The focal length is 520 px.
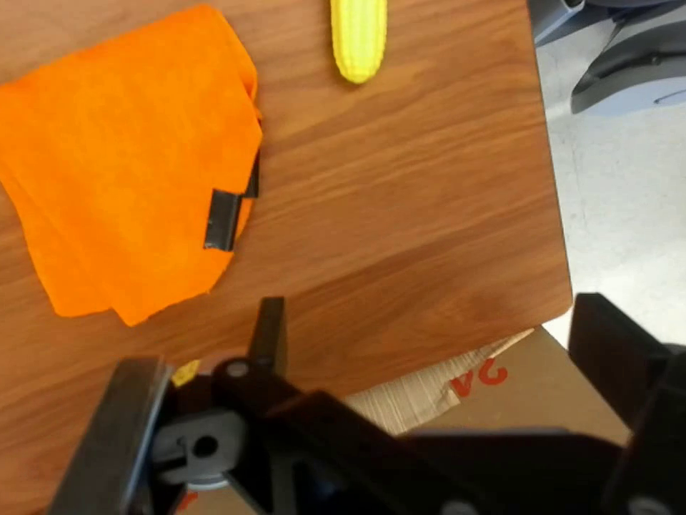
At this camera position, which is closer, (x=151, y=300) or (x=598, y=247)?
(x=151, y=300)

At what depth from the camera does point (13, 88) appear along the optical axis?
291 millimetres

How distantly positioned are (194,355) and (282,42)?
0.22m

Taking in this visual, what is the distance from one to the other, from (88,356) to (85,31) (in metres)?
0.20

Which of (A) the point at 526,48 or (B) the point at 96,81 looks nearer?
(B) the point at 96,81

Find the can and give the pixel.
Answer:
(187, 373)

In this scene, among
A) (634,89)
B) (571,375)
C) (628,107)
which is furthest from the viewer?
(628,107)

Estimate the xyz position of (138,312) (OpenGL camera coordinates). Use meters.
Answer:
(-0.131, -0.036, -0.336)

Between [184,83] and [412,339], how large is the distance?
0.24 meters

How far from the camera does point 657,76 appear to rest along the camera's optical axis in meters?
0.52

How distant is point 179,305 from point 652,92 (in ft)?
1.75

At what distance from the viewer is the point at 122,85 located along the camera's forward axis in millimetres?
298

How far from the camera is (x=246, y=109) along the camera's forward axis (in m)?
0.31

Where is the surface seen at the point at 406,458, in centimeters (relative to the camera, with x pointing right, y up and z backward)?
(1.0, -3.1, -8.1)

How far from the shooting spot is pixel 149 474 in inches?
3.57

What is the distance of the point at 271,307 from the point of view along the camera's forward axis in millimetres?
146

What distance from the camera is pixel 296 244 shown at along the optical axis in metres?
0.36

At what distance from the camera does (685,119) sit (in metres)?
1.21
